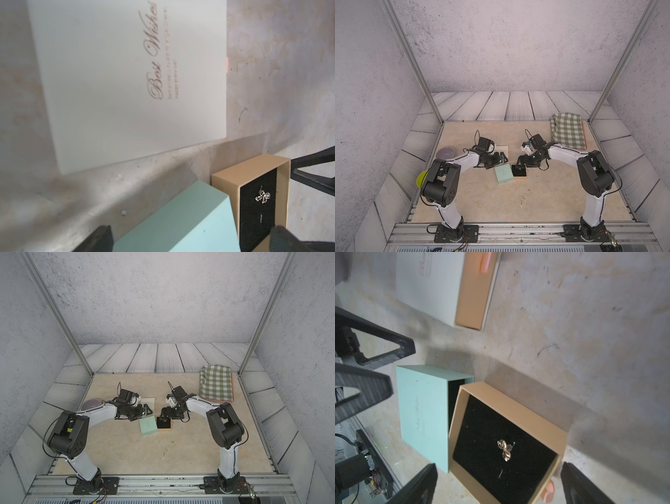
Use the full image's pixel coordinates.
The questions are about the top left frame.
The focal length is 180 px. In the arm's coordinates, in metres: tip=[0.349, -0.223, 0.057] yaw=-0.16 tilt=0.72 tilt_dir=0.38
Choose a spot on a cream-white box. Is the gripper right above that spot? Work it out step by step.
Cream-white box: pixel (118, 58)
Spot straight below the gripper: (150, 199)
Offset right in the image ≈ -0.029 m
Offset up in the image ≈ 0.080 m
Image right, in the arm's axes = (cos(yaw), sin(yaw)) = (cos(-0.16), sin(-0.16)) = (0.987, -0.159)
Image up, in the arm's axes = (-sin(yaw), cos(yaw)) = (0.159, 0.987)
Move = offset right × image right + offset up × image up = -0.029 × (0.987, -0.159) + 0.080 × (0.159, 0.987) = (-0.016, 0.084) m
Goal = tip + move = (0.349, -0.223) + (-0.016, 0.084) = (0.333, -0.139) m
Length of the move = √((-0.016)² + 0.084²) = 0.086 m
Lined up (within 0.02 m)? 0.086 ≥ 0.02, so no
